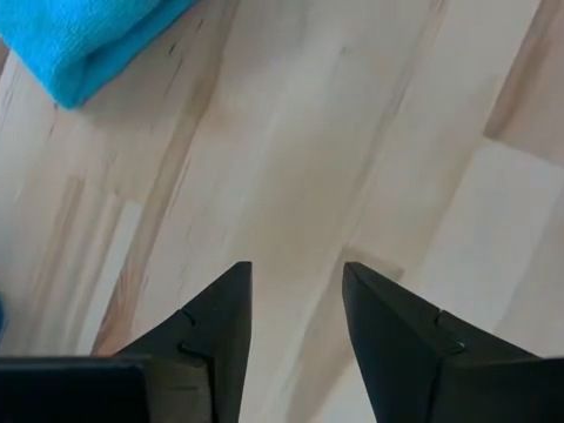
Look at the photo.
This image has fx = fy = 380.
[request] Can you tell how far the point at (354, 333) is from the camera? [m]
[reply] 0.096 m.
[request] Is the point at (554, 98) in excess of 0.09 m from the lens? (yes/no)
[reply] Yes.
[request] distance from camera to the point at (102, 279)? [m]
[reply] 0.181 m.
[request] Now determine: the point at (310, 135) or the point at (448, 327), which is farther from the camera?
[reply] The point at (310, 135).
